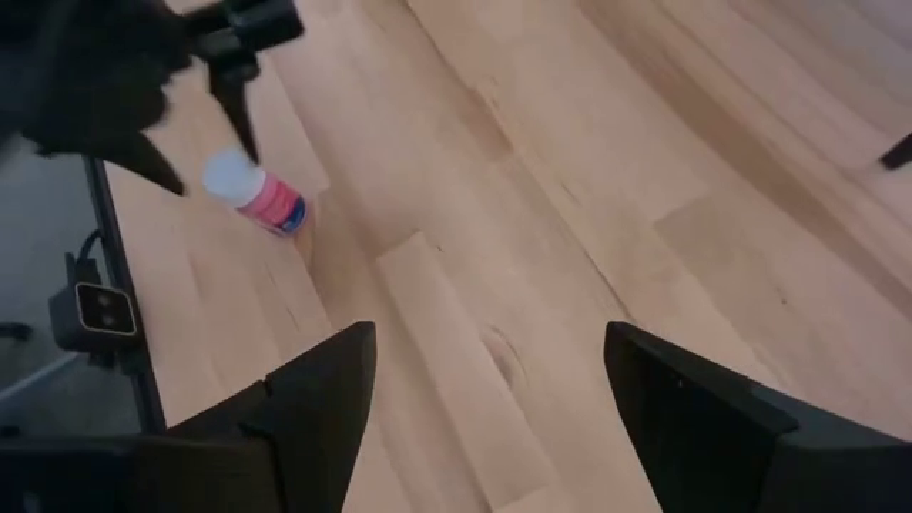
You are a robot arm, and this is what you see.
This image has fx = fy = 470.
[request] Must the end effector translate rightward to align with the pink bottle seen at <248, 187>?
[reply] no
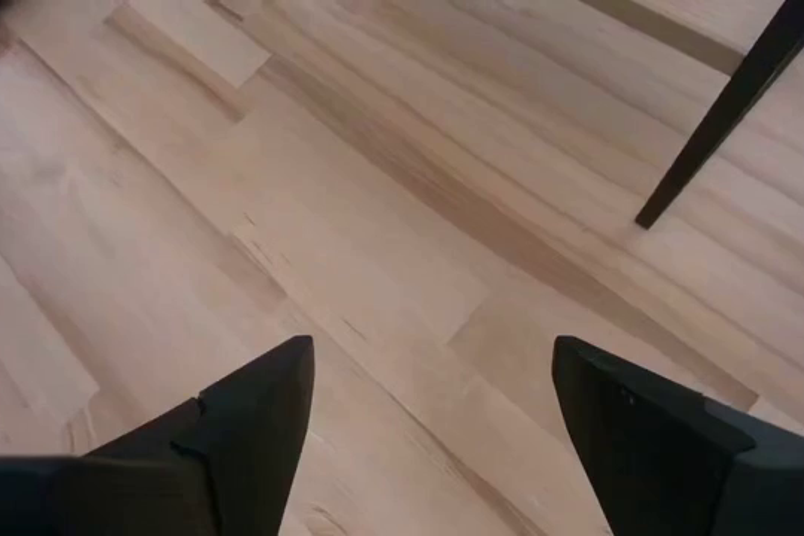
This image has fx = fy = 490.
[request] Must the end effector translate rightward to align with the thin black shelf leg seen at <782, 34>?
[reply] yes
